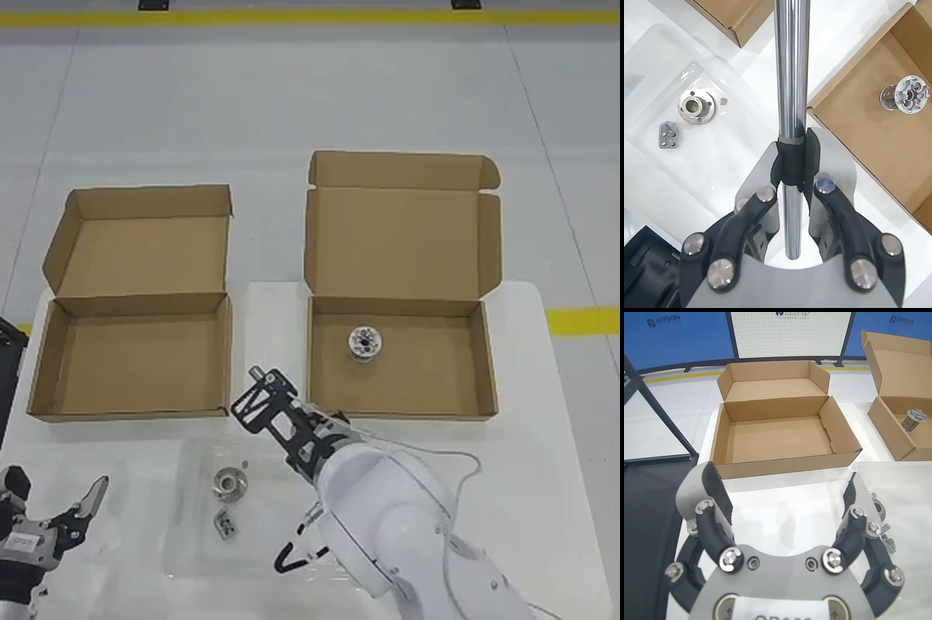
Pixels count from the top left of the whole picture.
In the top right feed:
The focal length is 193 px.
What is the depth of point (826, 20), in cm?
31.7
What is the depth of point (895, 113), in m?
0.35
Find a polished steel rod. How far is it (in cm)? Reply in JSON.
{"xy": [790, 43], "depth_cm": 9.1}
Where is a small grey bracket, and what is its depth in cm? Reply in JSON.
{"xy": [670, 136], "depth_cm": 30.2}
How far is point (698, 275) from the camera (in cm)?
6.2
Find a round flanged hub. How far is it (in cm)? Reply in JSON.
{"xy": [696, 107], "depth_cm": 30.1}
